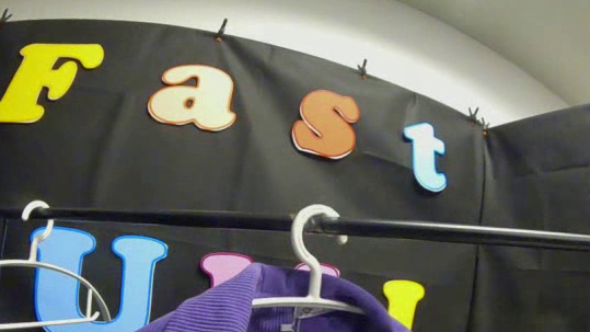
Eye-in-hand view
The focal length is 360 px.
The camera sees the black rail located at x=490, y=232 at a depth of 26.1 cm.
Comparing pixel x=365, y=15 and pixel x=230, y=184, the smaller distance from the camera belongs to pixel x=230, y=184.
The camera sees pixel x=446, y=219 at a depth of 104.7 cm.
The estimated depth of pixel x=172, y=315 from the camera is 22.5 cm.
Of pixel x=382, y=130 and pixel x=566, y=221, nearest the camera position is pixel x=566, y=221.
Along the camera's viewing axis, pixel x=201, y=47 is 102.4 cm out.
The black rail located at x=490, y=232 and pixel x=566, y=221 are 81.1 cm apart.
